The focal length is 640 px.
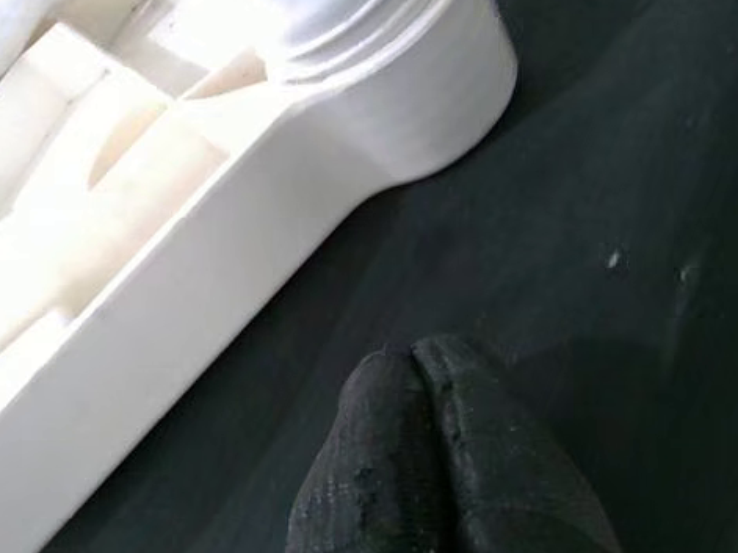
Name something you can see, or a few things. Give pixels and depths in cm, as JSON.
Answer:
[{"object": "corner socket", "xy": [406, 49], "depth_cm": 12.9}]

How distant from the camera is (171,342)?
155 mm

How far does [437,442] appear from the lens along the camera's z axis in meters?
0.065

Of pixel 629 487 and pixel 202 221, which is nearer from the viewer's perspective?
pixel 629 487

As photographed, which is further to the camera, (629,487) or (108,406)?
(108,406)

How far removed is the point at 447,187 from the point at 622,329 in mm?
59

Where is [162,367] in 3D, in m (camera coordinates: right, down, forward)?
(-0.051, 0.023, 0.157)

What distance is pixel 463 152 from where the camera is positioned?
0.156 m

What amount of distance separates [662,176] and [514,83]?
4.0cm

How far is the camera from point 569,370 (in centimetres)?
11.3

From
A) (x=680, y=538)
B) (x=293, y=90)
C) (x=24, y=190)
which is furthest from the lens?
(x=24, y=190)

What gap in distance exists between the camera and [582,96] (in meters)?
0.157

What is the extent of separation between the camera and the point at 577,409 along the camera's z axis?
0.109m

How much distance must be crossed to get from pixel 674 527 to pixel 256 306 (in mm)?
96

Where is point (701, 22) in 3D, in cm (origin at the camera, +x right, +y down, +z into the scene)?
(7.9, -6.1, 15.2)

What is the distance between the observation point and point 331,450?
0.066 metres

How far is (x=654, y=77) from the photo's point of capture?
0.150m

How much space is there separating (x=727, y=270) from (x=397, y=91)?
0.073 metres
